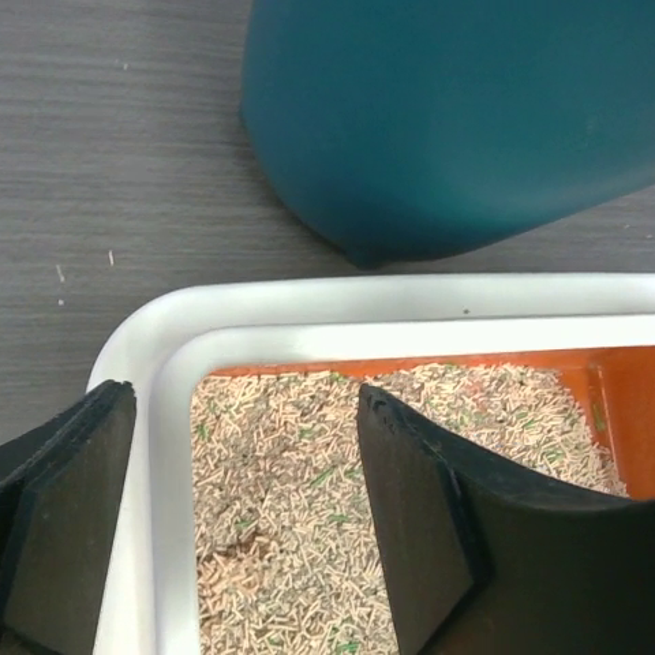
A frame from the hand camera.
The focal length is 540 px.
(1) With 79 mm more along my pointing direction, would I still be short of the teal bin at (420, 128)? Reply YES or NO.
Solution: YES
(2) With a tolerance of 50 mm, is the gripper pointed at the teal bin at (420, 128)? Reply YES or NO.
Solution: NO
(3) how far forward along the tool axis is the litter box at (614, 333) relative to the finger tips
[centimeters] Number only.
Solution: 4.5
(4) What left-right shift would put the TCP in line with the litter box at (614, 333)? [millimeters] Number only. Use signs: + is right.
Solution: 140
